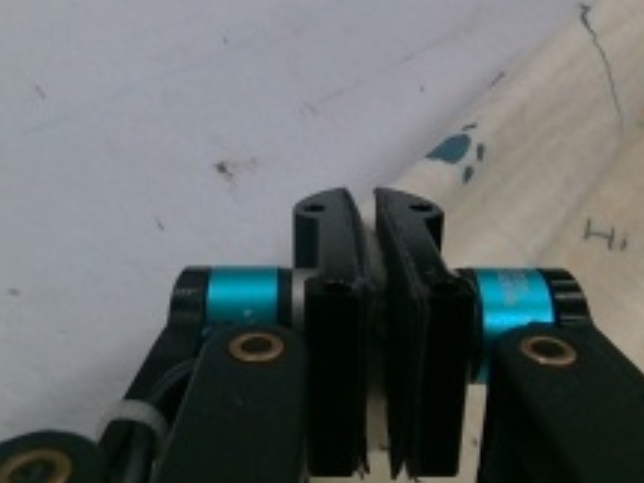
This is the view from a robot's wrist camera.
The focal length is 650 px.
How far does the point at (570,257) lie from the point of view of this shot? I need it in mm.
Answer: 200 mm from the camera.
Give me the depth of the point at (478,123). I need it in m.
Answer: I'd estimate 0.168 m.
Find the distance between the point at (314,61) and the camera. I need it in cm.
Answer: It's about 22.4 cm away.
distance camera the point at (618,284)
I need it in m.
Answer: It's about 0.199 m away.
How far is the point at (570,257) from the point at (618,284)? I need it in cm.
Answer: It's about 1.6 cm.
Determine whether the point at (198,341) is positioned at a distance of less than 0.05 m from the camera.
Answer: no
